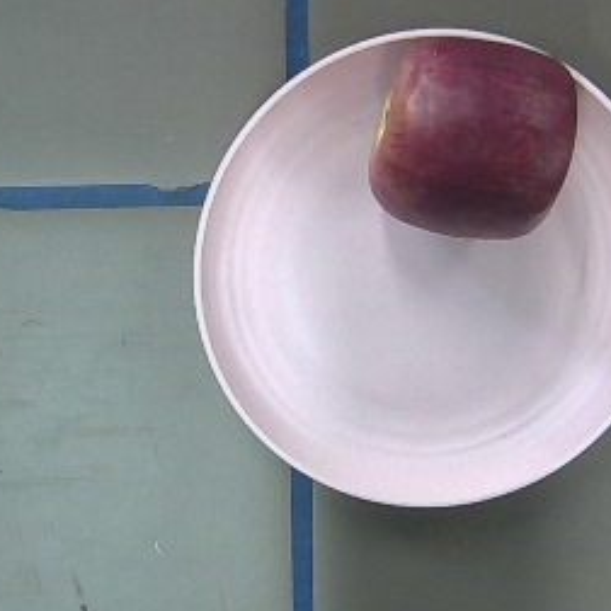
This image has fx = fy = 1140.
the apple seen at (476, 136) breadth: 0.070 m
depth reading for the apple seen at (476, 136): 0.402 m
the plate seen at (406, 362) distance to camera: 0.497 m
